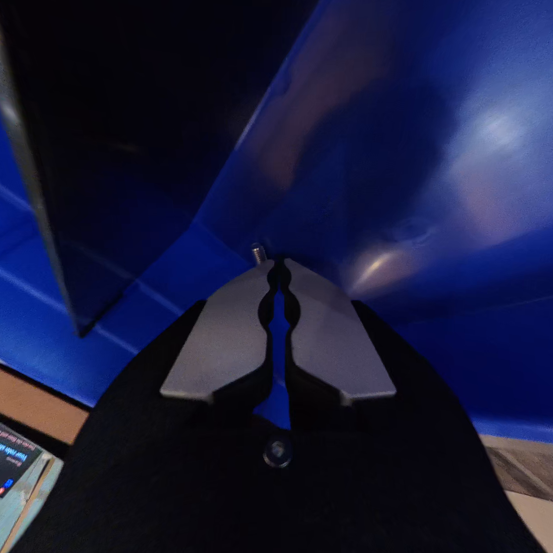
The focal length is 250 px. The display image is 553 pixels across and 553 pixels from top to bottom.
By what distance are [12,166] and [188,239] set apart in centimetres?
7.7

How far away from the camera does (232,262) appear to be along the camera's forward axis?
15.4 centimetres

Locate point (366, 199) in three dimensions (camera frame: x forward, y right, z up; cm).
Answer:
(9.8, 3.6, 3.1)

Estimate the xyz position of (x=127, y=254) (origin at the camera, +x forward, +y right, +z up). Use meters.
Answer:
(0.082, -0.049, 0.007)

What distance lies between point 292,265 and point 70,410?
1.076ft

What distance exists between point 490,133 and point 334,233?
0.061 metres

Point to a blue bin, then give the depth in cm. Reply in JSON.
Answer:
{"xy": [433, 145], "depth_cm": 7.7}

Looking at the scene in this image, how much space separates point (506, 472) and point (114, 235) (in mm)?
3541

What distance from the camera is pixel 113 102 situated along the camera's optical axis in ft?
0.108

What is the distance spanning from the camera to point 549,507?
7.413 feet

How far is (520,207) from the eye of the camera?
0.259 feet

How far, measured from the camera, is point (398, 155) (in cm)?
8.3

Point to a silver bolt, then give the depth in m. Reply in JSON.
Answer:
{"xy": [257, 251], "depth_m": 0.137}

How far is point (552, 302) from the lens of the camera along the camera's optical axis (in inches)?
3.71

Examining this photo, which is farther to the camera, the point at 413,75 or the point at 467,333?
the point at 467,333

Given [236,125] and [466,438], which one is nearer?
[466,438]

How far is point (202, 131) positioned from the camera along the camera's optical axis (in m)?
0.063

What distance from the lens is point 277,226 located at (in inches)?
4.97

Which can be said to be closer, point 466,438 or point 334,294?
point 466,438
